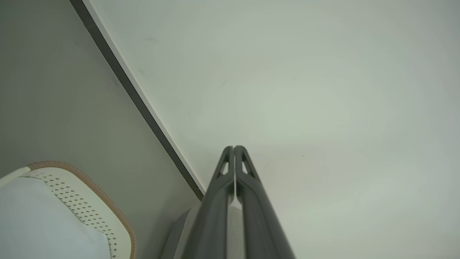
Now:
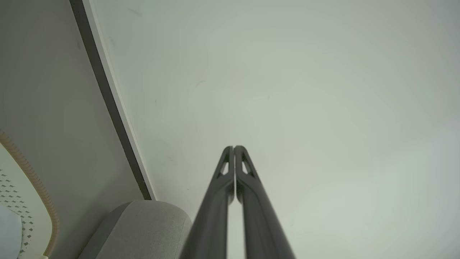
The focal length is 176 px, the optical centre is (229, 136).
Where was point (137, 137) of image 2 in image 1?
[182, 149]
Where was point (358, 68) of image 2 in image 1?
[393, 12]
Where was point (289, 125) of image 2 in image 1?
[328, 99]
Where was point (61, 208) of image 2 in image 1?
[135, 223]
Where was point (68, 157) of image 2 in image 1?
[131, 178]
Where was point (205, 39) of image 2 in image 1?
[217, 41]
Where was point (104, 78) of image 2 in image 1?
[143, 105]
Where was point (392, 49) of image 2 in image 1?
out of view
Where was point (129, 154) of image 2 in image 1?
[179, 166]
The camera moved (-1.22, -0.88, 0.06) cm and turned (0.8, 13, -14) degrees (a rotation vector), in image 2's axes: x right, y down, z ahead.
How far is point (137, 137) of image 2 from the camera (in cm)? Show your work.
Match in image 1: (182, 149)
Lens distortion: small
With the camera's turn undone = (182, 149) rotated by (-0.8, -13, 14) degrees = (134, 135)
Shift in x = 134 − 137 = -3 px, too small to triangulate
Depth ≈ 74.2 cm
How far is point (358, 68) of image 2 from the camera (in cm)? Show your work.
Match in image 1: (393, 12)
Lens distortion: too large to triangulate
Depth ≈ 56.4 cm
